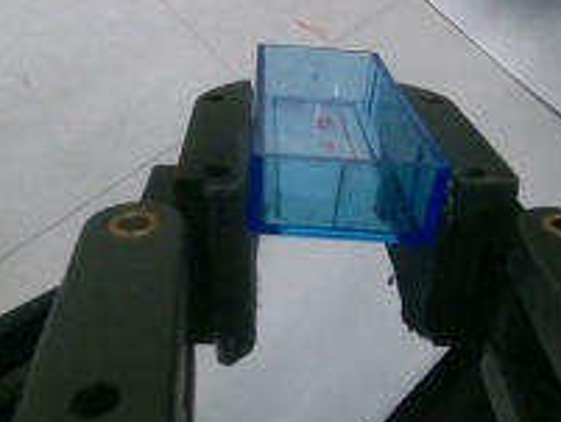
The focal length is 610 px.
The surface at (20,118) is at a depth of 19.6 centimetres.
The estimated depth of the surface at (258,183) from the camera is 9.0 centimetres.
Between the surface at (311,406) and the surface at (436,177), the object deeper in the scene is the surface at (311,406).
